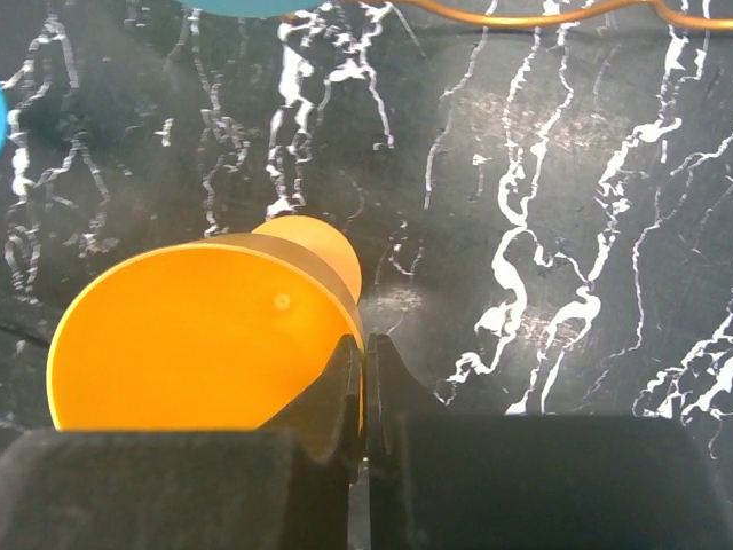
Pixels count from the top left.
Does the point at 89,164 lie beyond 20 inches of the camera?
No.
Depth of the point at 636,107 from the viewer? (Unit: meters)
0.255 meters.
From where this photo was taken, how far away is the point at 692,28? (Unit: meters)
0.244 meters.
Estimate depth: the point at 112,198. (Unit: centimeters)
30.9 centimeters.
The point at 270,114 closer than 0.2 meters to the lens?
No.
